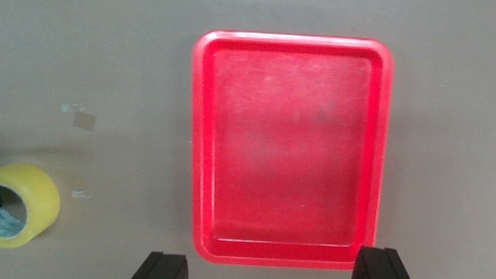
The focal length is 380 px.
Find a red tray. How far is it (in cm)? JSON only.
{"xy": [291, 107], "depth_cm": 54.1}
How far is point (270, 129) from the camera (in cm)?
54.7
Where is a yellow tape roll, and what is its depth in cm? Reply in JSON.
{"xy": [18, 193], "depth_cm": 51.9}
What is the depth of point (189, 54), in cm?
52.5
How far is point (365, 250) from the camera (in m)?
0.214
